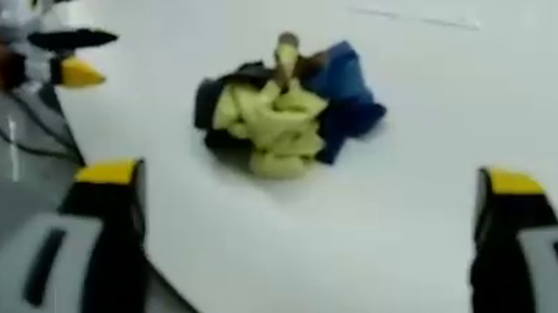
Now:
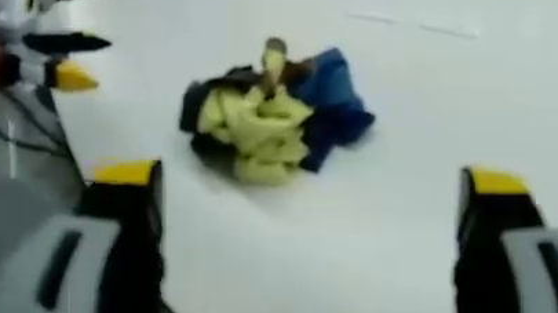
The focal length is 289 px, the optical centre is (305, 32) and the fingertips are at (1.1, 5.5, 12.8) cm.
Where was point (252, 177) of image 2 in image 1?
[269, 171]
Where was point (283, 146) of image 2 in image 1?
[299, 140]
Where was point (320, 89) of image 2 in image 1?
[332, 83]
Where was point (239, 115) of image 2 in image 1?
[255, 110]
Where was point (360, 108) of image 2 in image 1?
[370, 100]
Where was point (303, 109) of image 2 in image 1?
[318, 102]
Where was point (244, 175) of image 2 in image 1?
[260, 170]
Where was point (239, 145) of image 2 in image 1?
[255, 140]
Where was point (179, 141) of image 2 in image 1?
[193, 138]
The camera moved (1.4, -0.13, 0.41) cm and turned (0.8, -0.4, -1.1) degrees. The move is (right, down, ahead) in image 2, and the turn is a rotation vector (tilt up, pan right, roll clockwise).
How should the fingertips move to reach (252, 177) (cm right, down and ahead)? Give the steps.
In image 1: (269, 171)
Lens distortion: too large to triangulate
Estimated depth ~ 24.6 cm
Right of the camera ~ -4.9 cm
Down from the camera ~ 13.6 cm
Offset = (right, down, depth) - fingertips = (-4.9, 13.6, 24.6) - (1.1, 5.5, 12.8) = (-6.0, 8.1, 11.8) cm
Between the fingers? no
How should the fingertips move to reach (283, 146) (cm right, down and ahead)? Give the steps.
In image 1: (299, 140)
Lens distortion: small
With the camera's turn undone = (299, 140) rotated by (-0.8, 0.4, 1.1) degrees = (299, 144)
Disparity in x = 299 - 283 = 16 px
Pixels from centre = 299 - 305 = -6 px
Depth = (focal length * move right - pixels from centre * move ahead) / disparity = (289 * 1.4 - (-6) * 0.41) / 16 = (404.6 - (-2.46)) / 16 = 407.06 / 16 = 25.4 cm
Right of the camera ~ -2.1 cm
Down from the camera ~ 10.6 cm
Offset = (right, down, depth) - fingertips = (-2.1, 10.6, 25.4) - (1.1, 5.5, 12.8) = (-3.2, 5.1, 12.6) cm
Between the fingers? no
